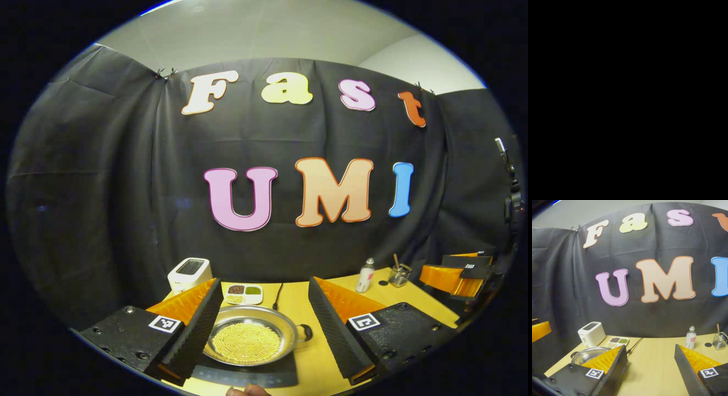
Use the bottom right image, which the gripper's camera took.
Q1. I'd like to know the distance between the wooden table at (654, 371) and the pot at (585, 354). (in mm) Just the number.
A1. 397

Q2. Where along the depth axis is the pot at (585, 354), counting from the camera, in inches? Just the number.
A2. 19.0

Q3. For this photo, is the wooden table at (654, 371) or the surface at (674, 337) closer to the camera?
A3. wooden table at (654, 371)

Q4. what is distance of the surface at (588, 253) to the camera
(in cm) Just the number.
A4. 79.7

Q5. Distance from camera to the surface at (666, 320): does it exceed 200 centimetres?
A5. No

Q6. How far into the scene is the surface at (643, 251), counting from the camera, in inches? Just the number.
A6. 25.6

